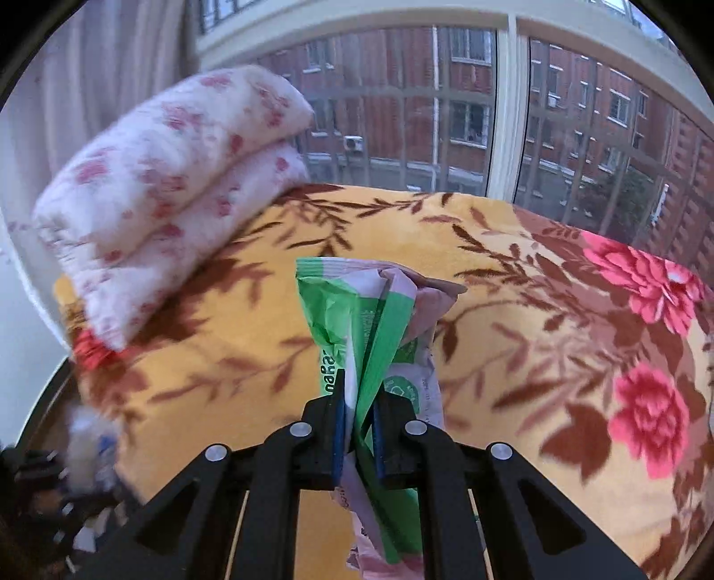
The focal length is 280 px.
[request] Which is the far one, the quilt @ (170, 187) or the crumpled green packet @ (369, 330)?
[reply] The quilt.
[request] Where along the depth axis is the surface at (392, 541), counting from the camera (centimeters)?
[reply] 7.7 cm.
[request] Distance of the surface at (562, 304) from the lens (centimeters)?
[reply] 31.5 cm.
[request] Please tell me the depth of the surface at (235, 156) as seen from the camera. (in centimeters)
[reply] 39.4 cm.
